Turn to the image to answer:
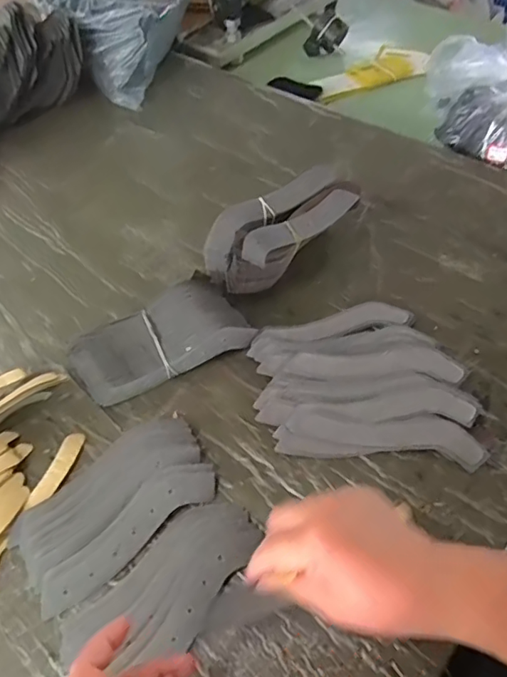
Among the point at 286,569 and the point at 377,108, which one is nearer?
the point at 286,569

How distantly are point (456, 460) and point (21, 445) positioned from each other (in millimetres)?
390

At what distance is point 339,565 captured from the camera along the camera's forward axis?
0.317 m

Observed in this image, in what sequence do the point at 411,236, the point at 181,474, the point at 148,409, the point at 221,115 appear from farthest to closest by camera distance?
the point at 221,115 > the point at 411,236 > the point at 148,409 > the point at 181,474

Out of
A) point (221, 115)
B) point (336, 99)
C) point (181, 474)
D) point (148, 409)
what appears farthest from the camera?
point (336, 99)

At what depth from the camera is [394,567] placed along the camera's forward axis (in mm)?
323

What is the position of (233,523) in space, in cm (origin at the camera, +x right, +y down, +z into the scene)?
(-1.6, 15.1, 43.6)

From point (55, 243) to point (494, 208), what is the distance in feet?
1.759

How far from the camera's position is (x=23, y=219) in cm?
69.9

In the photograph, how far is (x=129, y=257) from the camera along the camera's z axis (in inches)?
25.53

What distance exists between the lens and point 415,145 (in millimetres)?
723

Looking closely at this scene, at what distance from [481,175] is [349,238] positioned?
194mm

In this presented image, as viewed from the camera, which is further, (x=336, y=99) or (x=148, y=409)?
(x=336, y=99)

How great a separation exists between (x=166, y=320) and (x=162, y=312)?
0.037 ft

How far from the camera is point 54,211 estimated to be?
70.3cm

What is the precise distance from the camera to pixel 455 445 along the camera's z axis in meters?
0.453

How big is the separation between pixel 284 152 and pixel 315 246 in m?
0.197

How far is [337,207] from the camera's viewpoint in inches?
22.14

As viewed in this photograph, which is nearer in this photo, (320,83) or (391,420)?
(391,420)

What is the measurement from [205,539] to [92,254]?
0.385 m

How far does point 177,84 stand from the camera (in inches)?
34.31

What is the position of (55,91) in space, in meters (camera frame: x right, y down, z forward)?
(-0.301, -0.374, 0.809)

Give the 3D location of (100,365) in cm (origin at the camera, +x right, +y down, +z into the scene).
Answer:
(-14.9, 2.7, 51.9)
